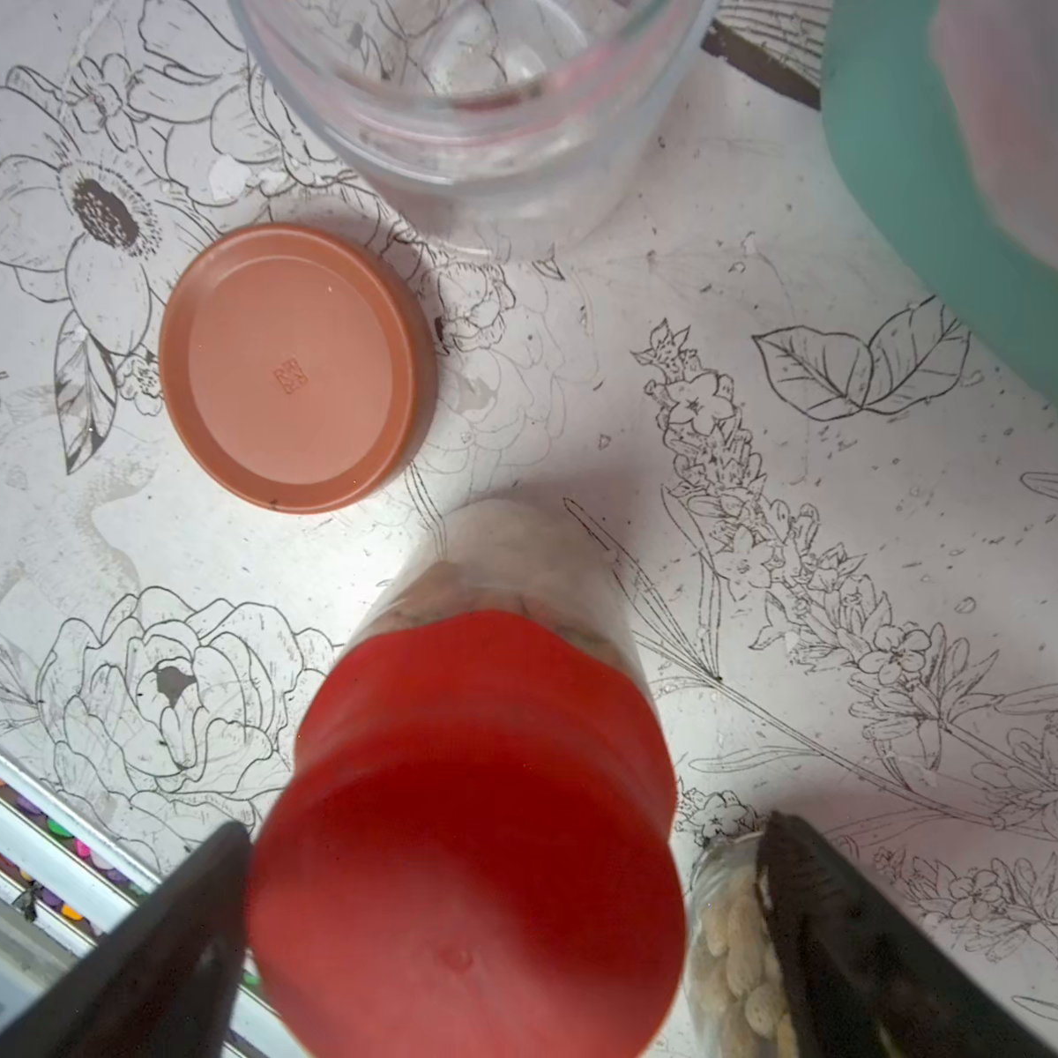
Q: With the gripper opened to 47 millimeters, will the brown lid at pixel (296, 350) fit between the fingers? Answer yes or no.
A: no
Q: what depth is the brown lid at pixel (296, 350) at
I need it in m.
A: Approximately 0.18 meters.
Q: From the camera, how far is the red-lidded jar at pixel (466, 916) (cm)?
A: Roughly 8 centimeters.
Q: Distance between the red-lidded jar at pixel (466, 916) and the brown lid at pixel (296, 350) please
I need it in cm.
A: Around 15 centimeters, point to point.
